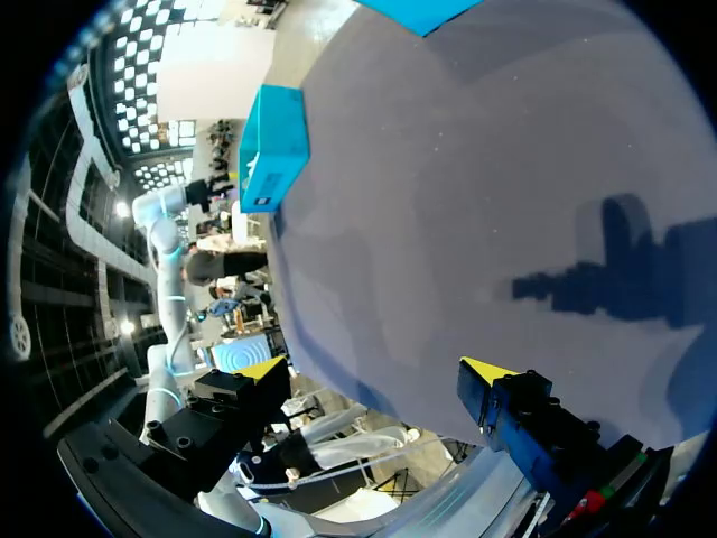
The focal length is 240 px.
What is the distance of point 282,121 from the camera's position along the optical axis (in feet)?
1.633

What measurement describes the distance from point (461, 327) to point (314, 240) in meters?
0.424

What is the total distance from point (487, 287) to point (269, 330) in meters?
3.885

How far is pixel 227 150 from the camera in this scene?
576.5 centimetres

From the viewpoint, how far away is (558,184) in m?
0.167

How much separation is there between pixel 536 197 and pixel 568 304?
114mm

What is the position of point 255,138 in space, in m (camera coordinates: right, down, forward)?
(-0.460, -0.534, 0.721)

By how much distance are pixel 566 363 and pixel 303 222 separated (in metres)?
0.647

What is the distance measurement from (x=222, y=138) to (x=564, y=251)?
8459 millimetres

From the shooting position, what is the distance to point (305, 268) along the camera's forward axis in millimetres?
651

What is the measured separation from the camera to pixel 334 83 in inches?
16.53

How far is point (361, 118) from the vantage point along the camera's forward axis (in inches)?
14.66

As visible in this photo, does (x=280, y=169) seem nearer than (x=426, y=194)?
No

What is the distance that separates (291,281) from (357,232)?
427 millimetres

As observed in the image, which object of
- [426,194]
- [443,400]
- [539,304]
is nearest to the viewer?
[539,304]

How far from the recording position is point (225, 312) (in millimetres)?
3130

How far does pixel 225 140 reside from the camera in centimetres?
554.4

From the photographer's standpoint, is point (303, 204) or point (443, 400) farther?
point (303, 204)

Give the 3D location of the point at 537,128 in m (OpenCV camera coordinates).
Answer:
(0.171, -0.154, 0.166)

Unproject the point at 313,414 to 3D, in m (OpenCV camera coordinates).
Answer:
(-1.047, 2.381, 3.454)

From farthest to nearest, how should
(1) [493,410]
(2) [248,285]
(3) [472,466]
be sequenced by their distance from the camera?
(2) [248,285]
(3) [472,466]
(1) [493,410]

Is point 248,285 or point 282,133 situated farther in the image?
point 248,285

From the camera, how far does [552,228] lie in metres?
0.183
